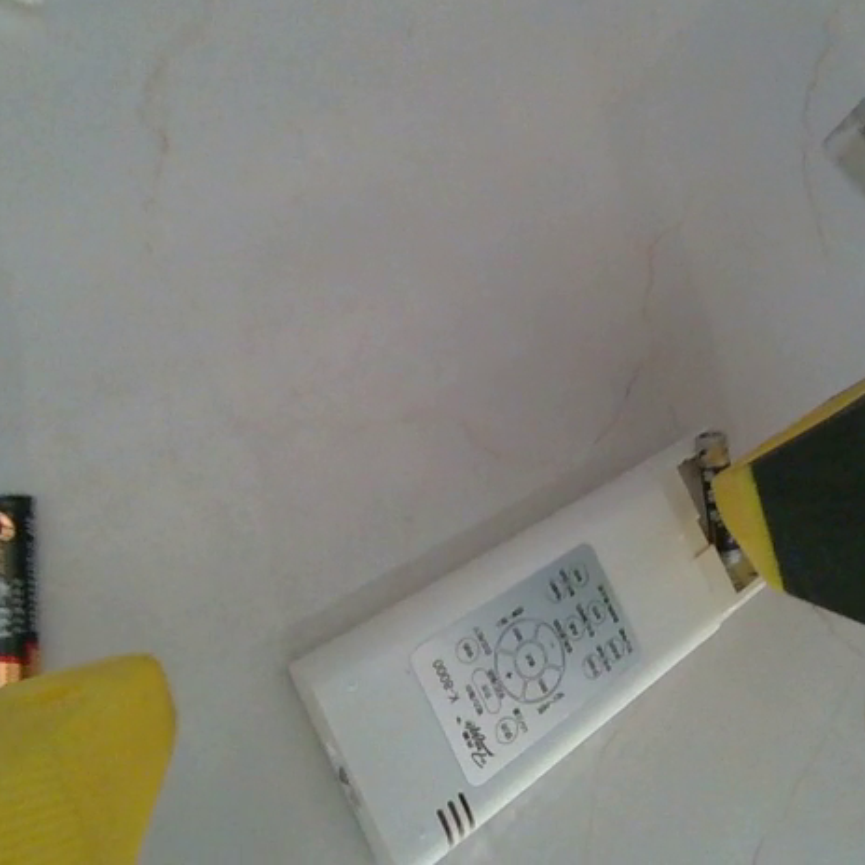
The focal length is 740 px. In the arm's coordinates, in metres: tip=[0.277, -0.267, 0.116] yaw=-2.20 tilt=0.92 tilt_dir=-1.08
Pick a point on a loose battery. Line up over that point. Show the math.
Loose battery: pixel (6, 562)
Going straight down, the gripper lands at: (333, 689)
Offset right in the picture: about -0.066 m
Offset up in the picture: about 0.023 m
Picture right, in the arm's axes = (cos(yaw), sin(yaw)) = (cos(-2.20), sin(-2.20)) = (-0.589, -0.808)
Picture up, in the arm's axes = (-sin(yaw), cos(yaw)) = (0.808, -0.589)
Move = offset right * picture right + offset up * picture up = -0.066 * (-0.589, -0.808) + 0.023 * (0.808, -0.589) = (0.057, 0.040) m
Goal = tip + move = (0.277, -0.267) + (0.057, 0.040) = (0.334, -0.227) m
Length of the move = sqrt(0.057^2 + 0.040^2) = 0.070 m
Lined up already (within 0.02 m)? 0.070 >= 0.02, so no
